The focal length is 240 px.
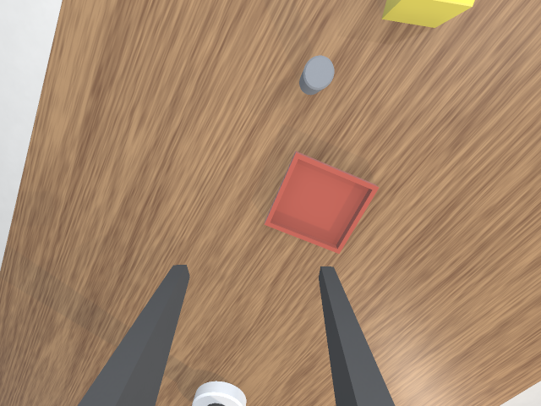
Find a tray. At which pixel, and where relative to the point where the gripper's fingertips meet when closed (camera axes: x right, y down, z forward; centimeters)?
[319, 203], offset (6.7, -3.5, 15.4)

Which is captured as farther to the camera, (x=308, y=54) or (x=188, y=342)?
(x=188, y=342)

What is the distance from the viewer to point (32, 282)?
35.4 centimetres

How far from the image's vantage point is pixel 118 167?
0.28m

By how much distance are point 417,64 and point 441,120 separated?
0.200ft

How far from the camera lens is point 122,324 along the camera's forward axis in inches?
14.71

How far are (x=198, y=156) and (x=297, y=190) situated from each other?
4.68 inches

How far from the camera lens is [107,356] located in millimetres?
402

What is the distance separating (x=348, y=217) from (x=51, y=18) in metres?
1.11

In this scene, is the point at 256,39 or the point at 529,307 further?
the point at 529,307

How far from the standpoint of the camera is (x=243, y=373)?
15.60 inches

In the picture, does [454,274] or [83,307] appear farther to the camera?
[83,307]

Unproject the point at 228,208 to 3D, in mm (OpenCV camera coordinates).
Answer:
(-51, 7, 294)

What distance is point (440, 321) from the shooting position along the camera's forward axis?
335mm

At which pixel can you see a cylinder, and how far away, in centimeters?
(316, 74), 18.4 centimeters

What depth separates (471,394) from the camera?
0.38 metres

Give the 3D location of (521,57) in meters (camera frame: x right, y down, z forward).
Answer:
(0.231, -0.134, 0.223)

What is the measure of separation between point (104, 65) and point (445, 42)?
33.1cm

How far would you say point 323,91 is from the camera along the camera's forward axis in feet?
0.80
